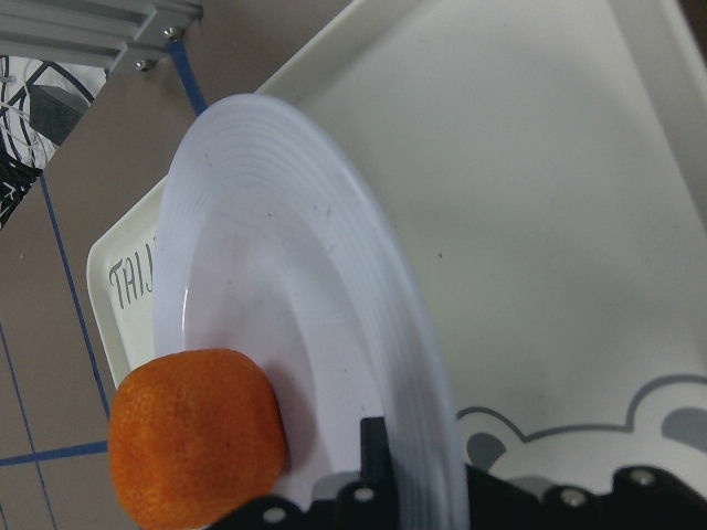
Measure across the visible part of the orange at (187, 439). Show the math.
Actual size ≈ 8.7 cm
Endpoints: (109, 456), (280, 420)
Size in the image = √((280 - 109)² + (456 - 420)²) = 175 px
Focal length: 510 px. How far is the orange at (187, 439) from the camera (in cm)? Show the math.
Depth = focal length · actual size / size in the image = 510 · 8.7 / 175 = 25.4 cm
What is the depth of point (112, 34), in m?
0.249
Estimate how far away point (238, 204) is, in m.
0.242
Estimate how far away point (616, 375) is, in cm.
15.5
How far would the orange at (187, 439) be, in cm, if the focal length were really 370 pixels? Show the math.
Depth = focal length · actual size / size in the image = 370 · 8.7 / 175 = 18.4 cm
